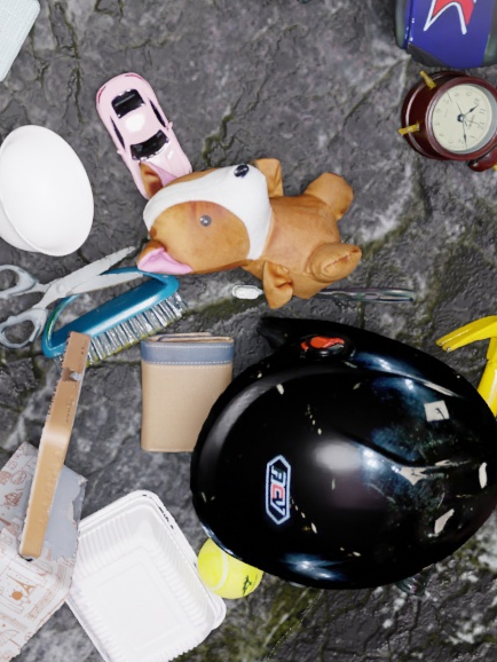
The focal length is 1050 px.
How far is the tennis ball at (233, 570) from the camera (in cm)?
103.9
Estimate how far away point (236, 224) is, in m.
0.86
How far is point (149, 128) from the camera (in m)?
0.94
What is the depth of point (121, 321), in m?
0.95
